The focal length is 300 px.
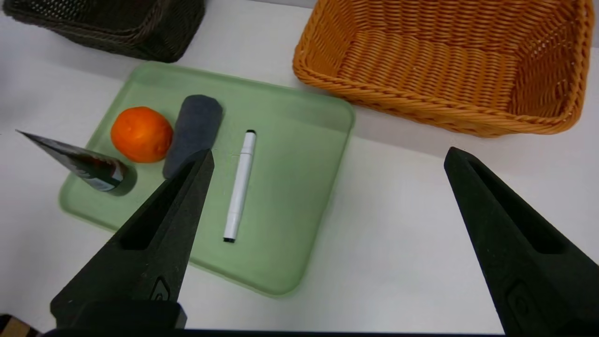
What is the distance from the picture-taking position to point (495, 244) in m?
0.086

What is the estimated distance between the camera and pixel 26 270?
0.412 meters

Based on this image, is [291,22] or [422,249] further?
[291,22]

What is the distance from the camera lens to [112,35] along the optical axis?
41.0 cm

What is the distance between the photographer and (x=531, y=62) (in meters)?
0.363

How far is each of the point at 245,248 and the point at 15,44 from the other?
64.8 cm

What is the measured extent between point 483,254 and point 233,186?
1.131ft

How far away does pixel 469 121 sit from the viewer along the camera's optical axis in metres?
0.307

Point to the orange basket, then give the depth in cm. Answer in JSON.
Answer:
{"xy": [449, 61], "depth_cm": 41.5}

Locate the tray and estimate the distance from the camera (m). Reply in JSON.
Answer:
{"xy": [299, 154], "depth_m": 0.405}

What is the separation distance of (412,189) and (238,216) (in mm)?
216

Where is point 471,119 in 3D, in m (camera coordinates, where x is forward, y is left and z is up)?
(0.302, -0.169, 0.051)

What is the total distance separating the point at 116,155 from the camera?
0.454 m

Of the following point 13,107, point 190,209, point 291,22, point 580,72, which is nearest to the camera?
point 190,209

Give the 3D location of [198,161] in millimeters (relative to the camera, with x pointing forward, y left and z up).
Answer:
(109, 37, 3)

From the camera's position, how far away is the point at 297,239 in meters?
0.365

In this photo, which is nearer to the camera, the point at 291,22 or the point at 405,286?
the point at 405,286

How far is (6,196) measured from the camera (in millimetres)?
463

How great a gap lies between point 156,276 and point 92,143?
0.495m
